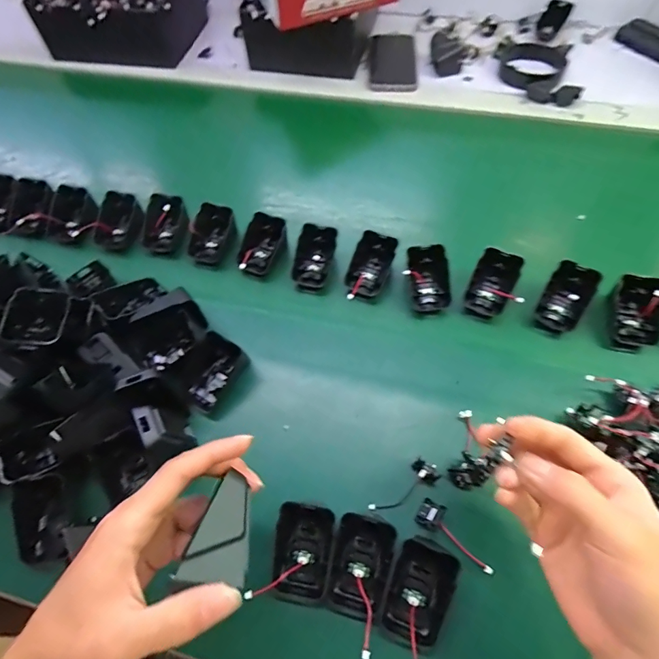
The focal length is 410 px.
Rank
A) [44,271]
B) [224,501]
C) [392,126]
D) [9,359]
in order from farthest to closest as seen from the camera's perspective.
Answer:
[392,126] > [44,271] > [9,359] > [224,501]

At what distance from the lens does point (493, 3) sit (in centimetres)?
76.3

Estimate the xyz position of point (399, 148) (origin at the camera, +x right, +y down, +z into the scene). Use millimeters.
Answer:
(148, -380, 852)

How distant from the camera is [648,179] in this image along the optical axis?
767 mm

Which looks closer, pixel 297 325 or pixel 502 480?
pixel 502 480

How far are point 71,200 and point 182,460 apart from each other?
0.415 m

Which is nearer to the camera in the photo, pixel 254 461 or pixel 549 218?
pixel 254 461

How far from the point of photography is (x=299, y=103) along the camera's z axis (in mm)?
721

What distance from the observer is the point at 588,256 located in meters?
0.869

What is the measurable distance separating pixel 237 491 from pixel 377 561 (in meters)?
0.151

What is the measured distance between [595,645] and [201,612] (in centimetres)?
21.6

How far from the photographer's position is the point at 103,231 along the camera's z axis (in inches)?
19.32

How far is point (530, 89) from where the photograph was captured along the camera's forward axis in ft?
2.010

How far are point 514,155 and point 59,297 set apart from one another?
2.803 feet

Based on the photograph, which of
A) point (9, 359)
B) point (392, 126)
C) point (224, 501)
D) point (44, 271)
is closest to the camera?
point (224, 501)

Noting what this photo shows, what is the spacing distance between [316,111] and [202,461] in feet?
2.297

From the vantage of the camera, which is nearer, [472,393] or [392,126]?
[472,393]

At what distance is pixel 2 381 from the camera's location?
1.088 feet

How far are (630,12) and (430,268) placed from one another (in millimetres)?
702

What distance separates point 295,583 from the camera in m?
0.318

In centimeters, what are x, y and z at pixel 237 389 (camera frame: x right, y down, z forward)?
(-8.9, 5.8, 39.3)

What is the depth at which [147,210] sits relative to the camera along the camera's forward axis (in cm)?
47.5

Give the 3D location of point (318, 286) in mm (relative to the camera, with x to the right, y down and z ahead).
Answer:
(-13, -48, 455)
